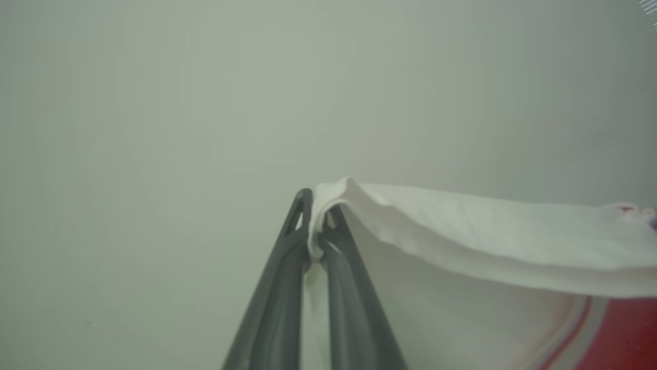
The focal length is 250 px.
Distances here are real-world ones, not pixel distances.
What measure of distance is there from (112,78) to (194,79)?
111mm

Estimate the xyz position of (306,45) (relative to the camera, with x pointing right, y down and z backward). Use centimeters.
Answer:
(-3.2, -18.6, -35.8)

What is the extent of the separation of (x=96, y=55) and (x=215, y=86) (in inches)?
6.65

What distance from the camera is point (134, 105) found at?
0.337m

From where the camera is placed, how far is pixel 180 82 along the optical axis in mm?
340

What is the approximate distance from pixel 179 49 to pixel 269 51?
0.404 ft

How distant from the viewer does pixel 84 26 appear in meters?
0.326

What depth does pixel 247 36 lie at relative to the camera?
348 mm

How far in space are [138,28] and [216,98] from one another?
0.143m

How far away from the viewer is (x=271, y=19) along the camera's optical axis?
35.1 centimetres

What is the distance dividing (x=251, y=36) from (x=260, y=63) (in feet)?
0.132

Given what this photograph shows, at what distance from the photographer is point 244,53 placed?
348 millimetres

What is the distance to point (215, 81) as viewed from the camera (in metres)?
0.345

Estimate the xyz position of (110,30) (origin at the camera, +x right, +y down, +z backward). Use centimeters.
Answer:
(-30.0, -19.9, -32.9)

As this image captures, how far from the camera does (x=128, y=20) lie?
33.1 cm

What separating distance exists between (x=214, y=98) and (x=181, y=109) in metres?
0.048

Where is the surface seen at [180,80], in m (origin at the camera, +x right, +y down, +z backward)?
(-0.203, -0.131, -0.340)

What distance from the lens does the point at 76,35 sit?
1.077ft
